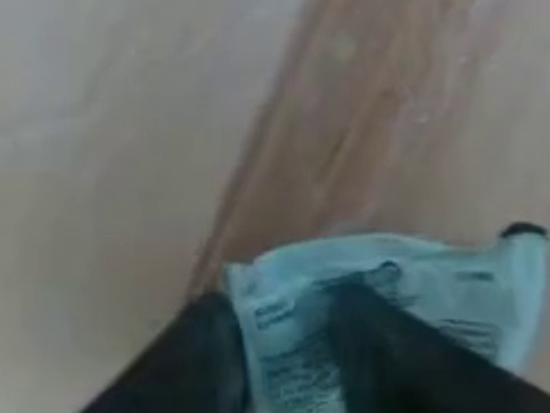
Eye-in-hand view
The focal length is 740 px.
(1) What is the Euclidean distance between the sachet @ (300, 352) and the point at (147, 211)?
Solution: 2.8 cm
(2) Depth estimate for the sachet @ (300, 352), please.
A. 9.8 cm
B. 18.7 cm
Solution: A
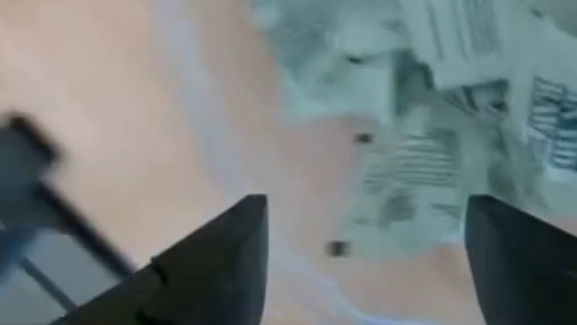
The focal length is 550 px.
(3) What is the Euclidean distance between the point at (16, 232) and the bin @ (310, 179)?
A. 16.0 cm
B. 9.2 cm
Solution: A
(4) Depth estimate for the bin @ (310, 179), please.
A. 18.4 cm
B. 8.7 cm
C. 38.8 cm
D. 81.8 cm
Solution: A
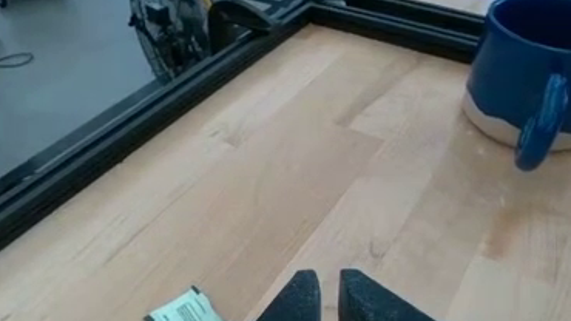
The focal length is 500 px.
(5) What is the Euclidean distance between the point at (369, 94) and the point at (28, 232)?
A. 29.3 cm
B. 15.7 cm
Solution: A
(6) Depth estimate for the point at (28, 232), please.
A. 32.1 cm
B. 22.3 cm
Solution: A
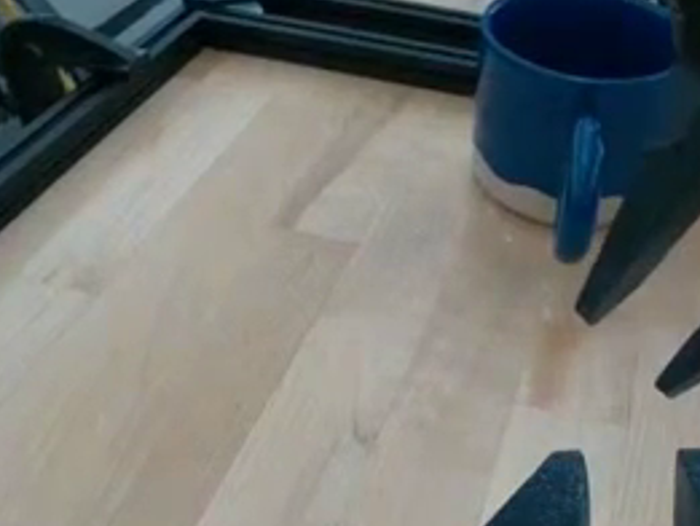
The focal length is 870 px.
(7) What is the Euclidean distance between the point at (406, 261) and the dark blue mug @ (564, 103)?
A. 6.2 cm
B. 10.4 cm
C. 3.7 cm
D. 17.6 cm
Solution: B
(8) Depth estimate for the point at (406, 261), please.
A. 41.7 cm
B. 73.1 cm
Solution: A
